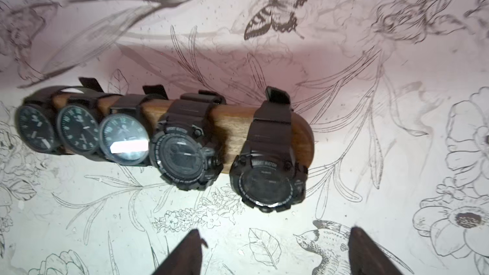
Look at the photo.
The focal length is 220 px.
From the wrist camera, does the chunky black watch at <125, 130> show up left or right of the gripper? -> left
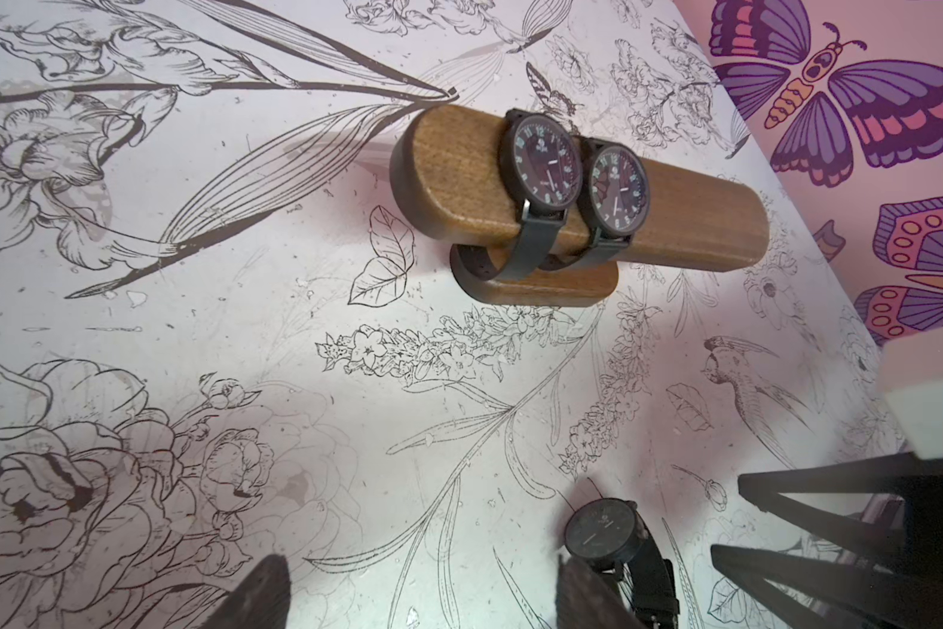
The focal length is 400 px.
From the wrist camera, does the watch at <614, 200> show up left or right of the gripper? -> right
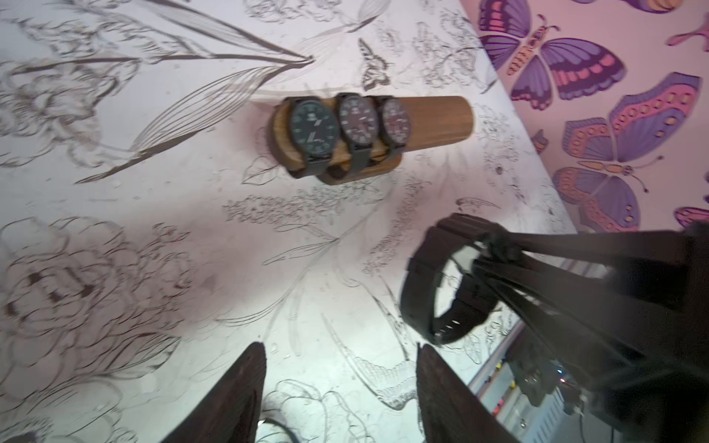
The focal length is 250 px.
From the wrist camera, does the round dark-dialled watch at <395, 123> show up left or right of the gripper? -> right
